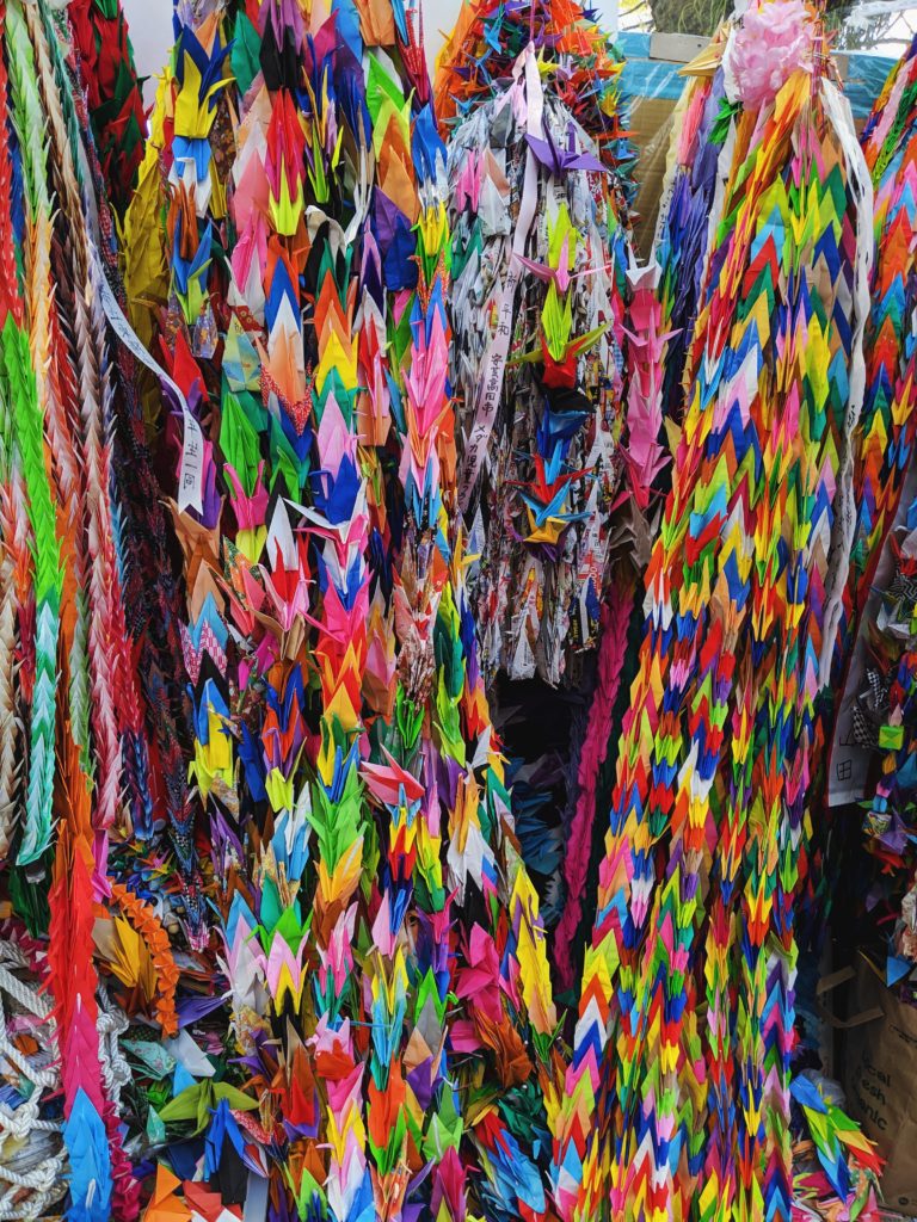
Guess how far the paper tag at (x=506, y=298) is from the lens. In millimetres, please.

about 1152 millimetres

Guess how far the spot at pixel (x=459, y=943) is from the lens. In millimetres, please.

about 1152 millimetres

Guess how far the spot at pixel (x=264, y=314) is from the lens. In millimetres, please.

about 940 millimetres

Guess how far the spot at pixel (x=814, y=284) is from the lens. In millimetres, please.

about 1111 millimetres

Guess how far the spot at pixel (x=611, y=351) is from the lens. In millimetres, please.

about 1225 millimetres

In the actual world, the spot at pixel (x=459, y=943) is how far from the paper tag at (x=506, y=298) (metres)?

about 0.75 metres

